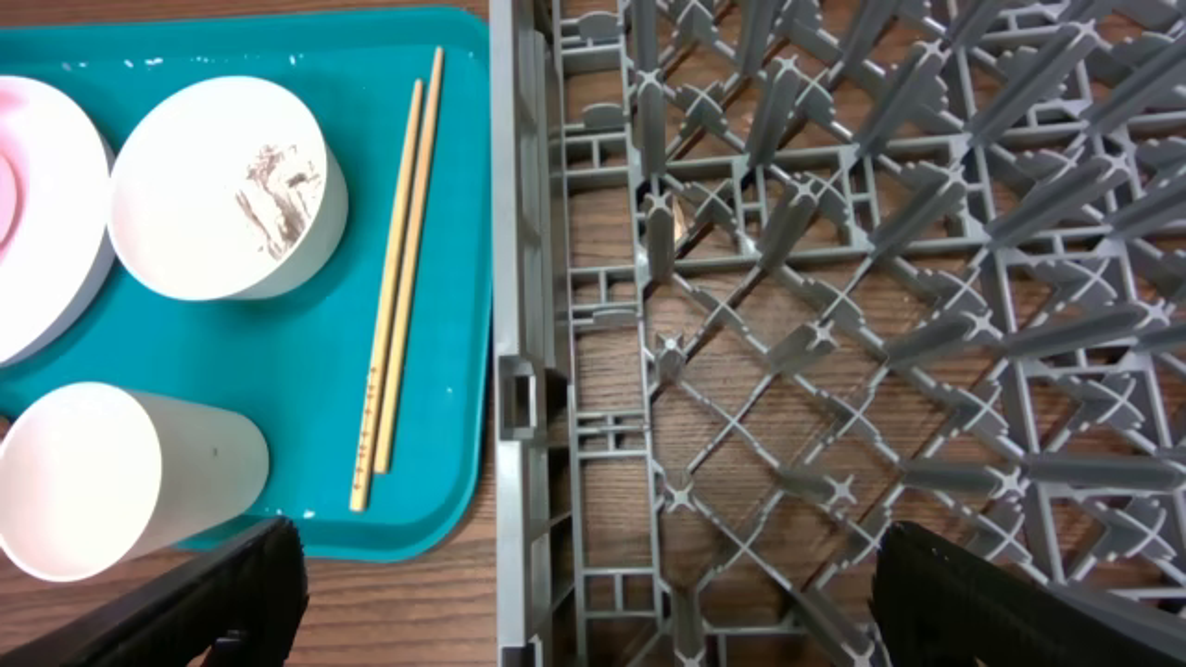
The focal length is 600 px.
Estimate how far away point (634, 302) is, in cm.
29.8
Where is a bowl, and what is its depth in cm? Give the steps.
Pixel: (208, 197)
Edges: (113, 188), (345, 188)
Span in the image = 345 − 113 = 232 px
True span ≈ 11.9 cm
Depth = focal length × true span / span in the image = 600 × 11.9 / 232 = 30.8 cm
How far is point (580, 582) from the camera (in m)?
0.274
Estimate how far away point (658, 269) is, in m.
0.288
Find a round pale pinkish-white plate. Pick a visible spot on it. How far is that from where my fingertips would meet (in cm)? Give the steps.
Where the fingertips would meet: pixel (586, 551), depth ≈ 9.5 cm
Round pale pinkish-white plate: pixel (56, 247), depth ≈ 35.9 cm
Forward = object depth − fingertip depth = 35.9 − 9.5 = 26.4 cm
Right of the fingertips ≈ -32.0 cm
Down from the fingertips ≈ -8.5 cm
Straight-line distance = √(forward² + right² + down²) = √(26.4² + (-32.0)² + (-8.5)²) = 42.3 cm
